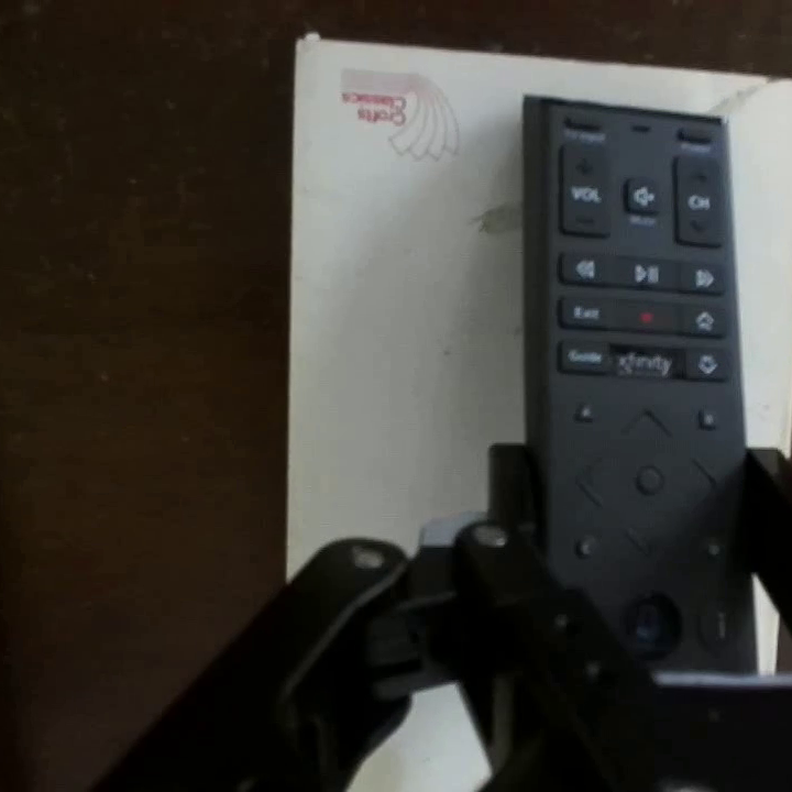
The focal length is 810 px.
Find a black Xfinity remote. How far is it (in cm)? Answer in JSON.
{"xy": [638, 386], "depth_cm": 16.1}
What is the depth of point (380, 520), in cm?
19.9
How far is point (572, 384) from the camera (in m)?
0.158
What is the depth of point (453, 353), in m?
0.195
